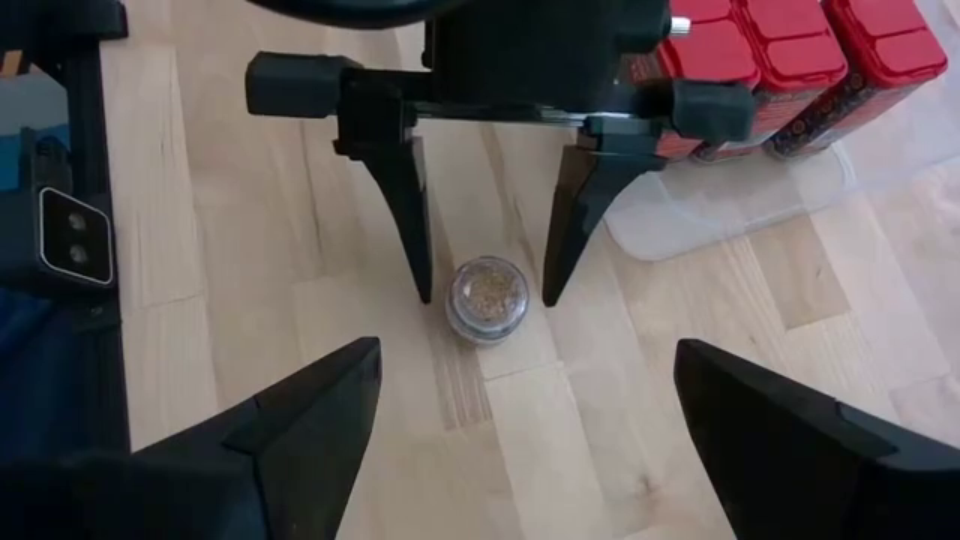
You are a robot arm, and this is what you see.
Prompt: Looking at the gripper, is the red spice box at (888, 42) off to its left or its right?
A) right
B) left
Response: A)

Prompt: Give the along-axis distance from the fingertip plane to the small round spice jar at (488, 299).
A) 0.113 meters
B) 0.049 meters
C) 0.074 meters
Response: A)

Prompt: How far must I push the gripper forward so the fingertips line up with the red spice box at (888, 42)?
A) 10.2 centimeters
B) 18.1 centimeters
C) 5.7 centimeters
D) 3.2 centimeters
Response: B)

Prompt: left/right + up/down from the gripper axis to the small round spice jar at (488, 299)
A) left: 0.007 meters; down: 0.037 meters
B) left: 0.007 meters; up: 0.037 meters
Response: A)

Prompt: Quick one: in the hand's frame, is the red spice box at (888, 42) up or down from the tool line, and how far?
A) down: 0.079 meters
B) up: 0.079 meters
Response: B)

